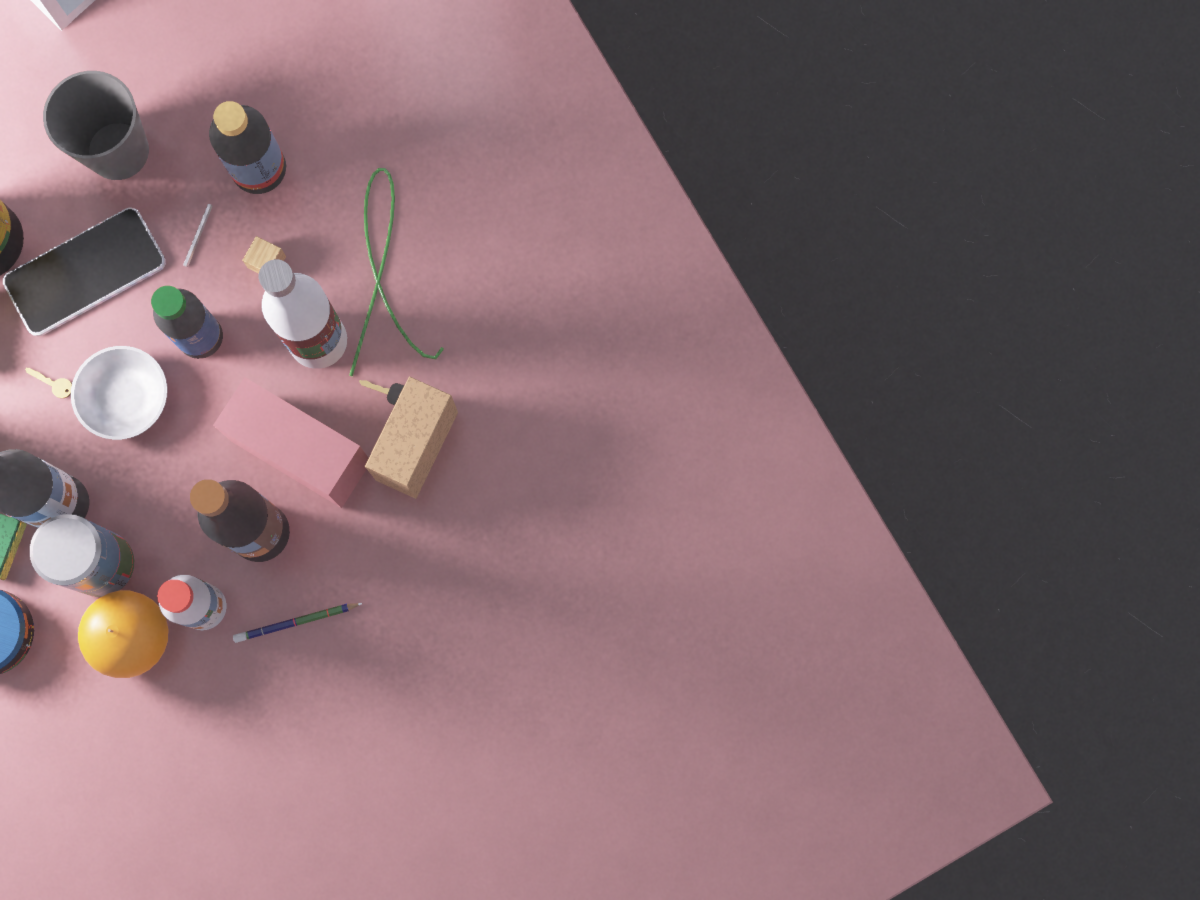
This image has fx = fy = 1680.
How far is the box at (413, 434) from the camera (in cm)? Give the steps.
True size ≈ 10.4 cm
Endpoints: (389, 485), (436, 388)
Size in the image = √((436 - 389)² + (485 - 388)²) = 108 px
Distance = focal length × true size / size in the image = 1680 × 10.4 / 108 = 161.8 cm
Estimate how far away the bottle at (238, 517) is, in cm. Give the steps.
True size ≈ 5.8 cm
Endpoints: (222, 545), (254, 490)
Size in the image = √((254 - 222)² + (545 - 490)²) = 64 px
Distance = focal length × true size / size in the image = 1680 × 5.8 / 64 = 152.2 cm
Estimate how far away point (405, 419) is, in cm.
160.9
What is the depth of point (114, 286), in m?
1.710
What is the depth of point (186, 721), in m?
1.639
